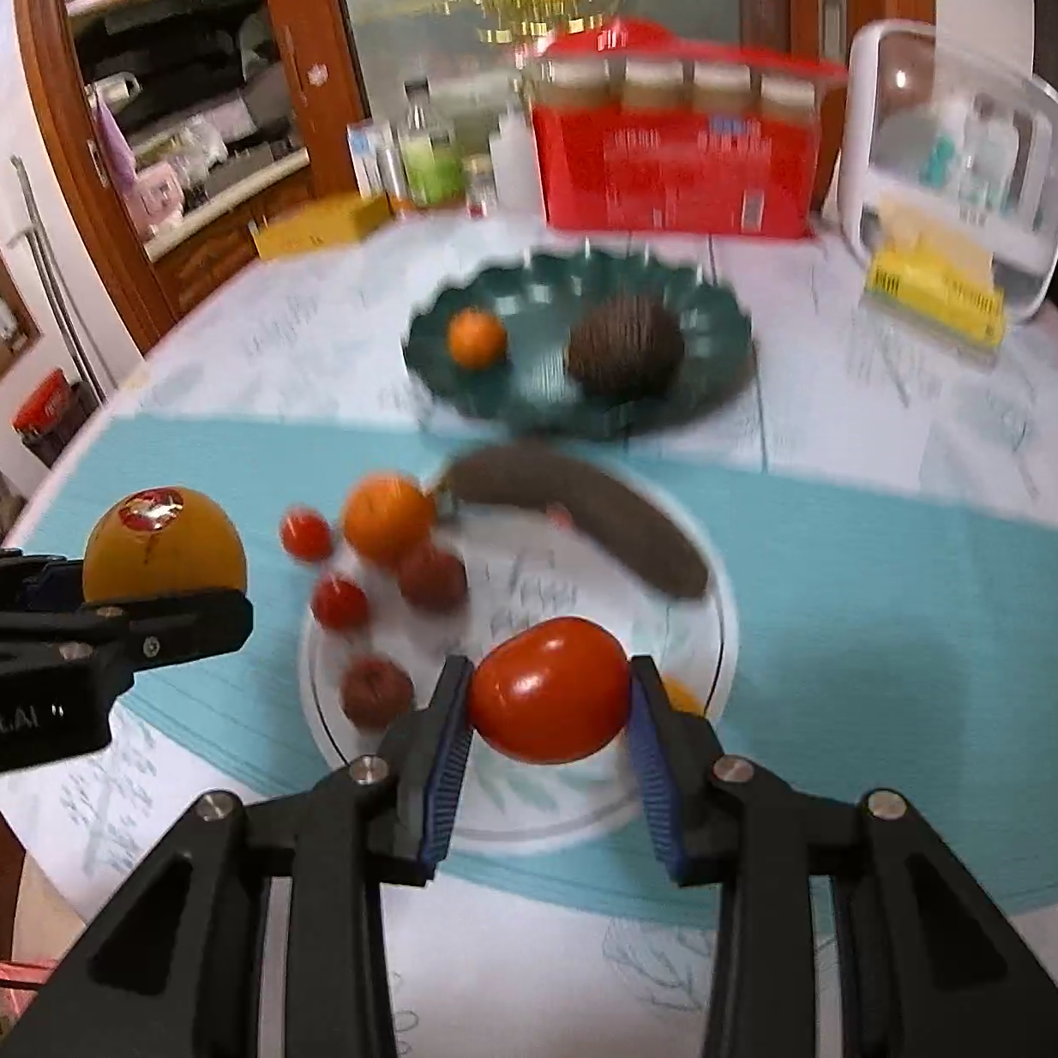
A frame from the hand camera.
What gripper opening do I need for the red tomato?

about 37 millimetres

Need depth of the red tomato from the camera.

about 106 millimetres

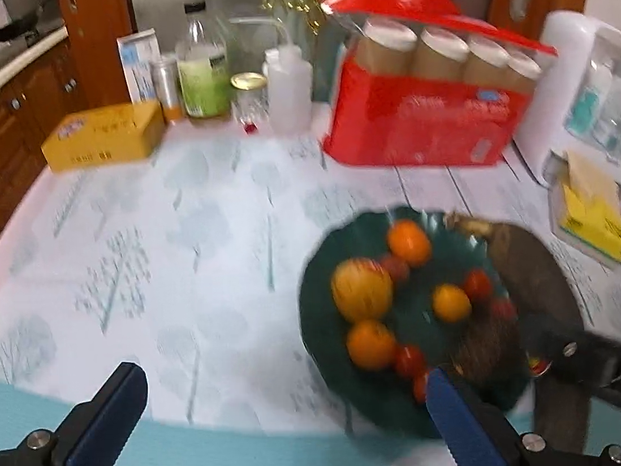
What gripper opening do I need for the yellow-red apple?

about 52 millimetres

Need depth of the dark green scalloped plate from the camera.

about 280 millimetres

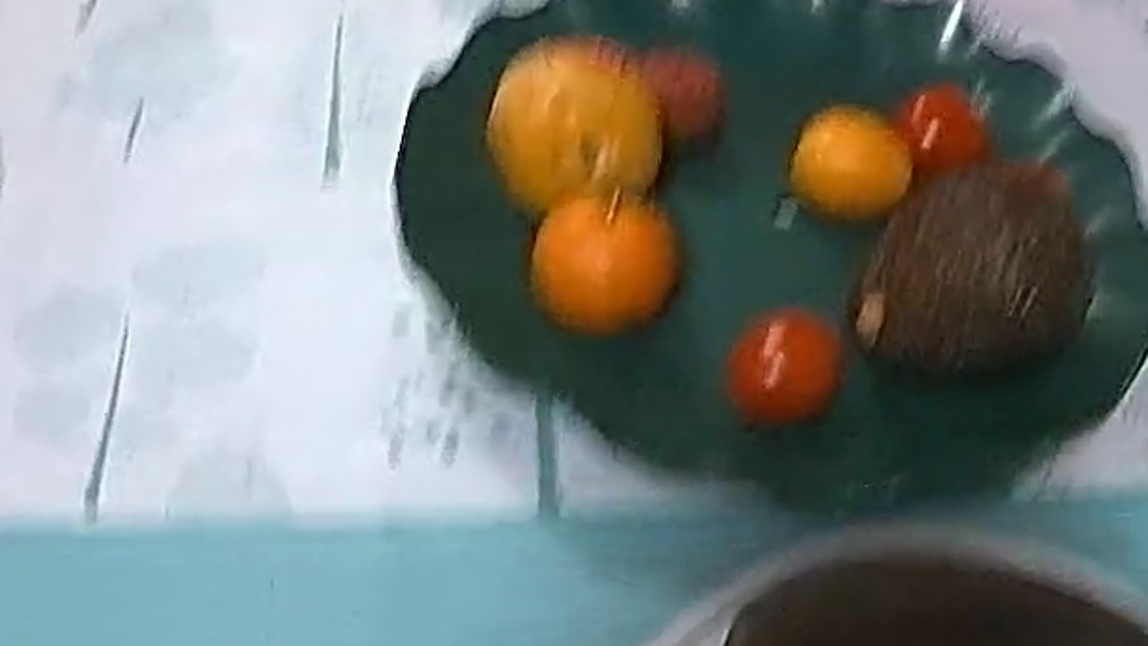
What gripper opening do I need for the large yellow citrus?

about 53 millimetres

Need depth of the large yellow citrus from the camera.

about 323 millimetres

